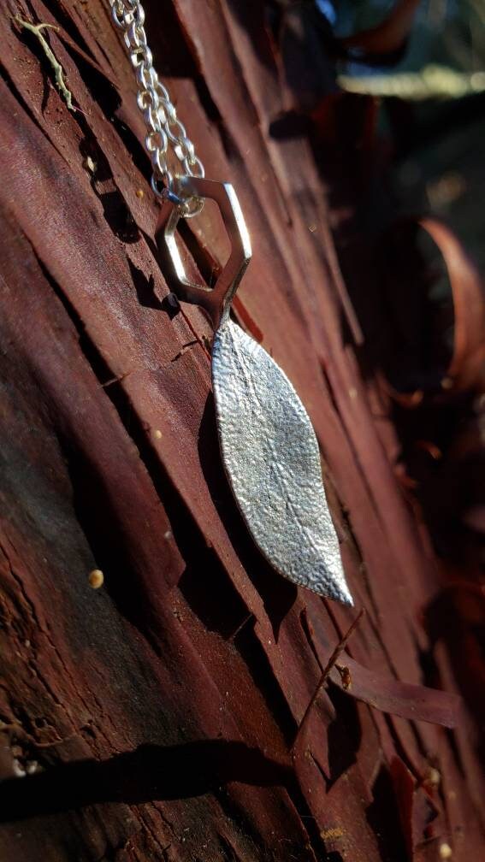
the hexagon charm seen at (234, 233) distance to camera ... 102 mm
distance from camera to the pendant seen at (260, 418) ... 104 mm
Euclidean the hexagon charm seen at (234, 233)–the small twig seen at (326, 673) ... 46 mm
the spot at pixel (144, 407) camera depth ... 99 mm
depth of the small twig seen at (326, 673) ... 106 mm
